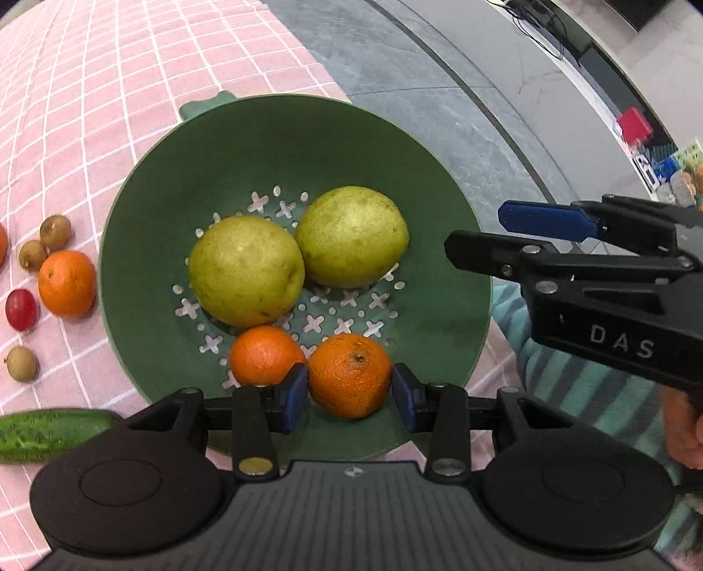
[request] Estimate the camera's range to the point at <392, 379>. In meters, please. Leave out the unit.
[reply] 0.140
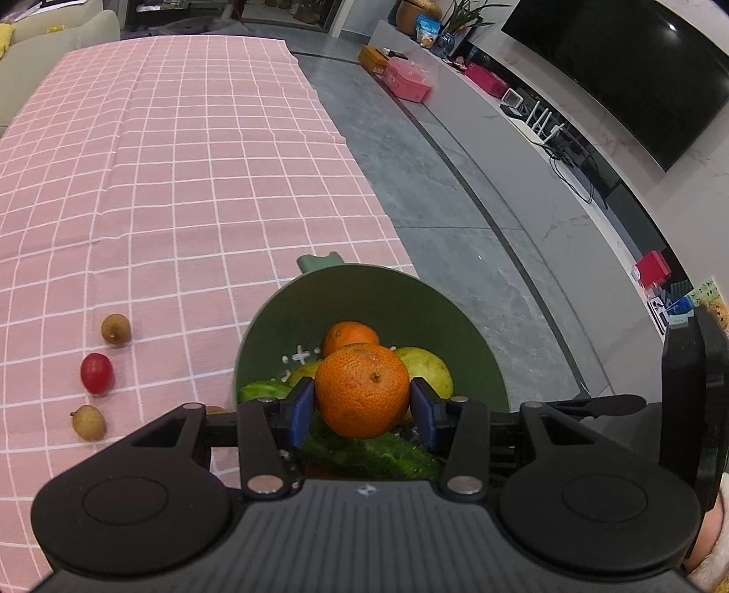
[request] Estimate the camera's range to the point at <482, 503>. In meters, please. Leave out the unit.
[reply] 0.056
